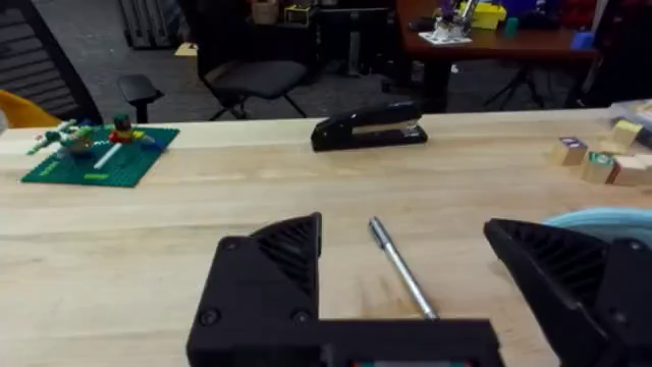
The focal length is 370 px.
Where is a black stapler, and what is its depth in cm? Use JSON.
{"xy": [381, 125], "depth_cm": 57.8}
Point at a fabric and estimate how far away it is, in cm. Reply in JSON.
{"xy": [25, 115], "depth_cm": 101.5}
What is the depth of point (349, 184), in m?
0.512
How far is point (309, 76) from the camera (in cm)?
318.6
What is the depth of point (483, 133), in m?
0.621
